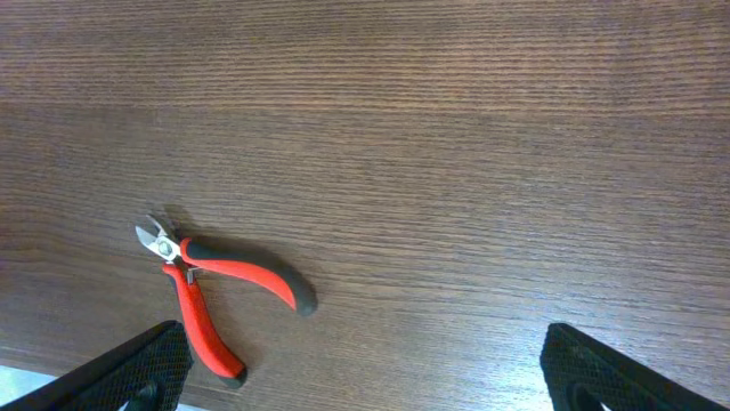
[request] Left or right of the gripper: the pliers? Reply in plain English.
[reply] For the pliers, it's left.
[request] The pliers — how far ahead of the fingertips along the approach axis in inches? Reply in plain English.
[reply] Estimated 4 inches.
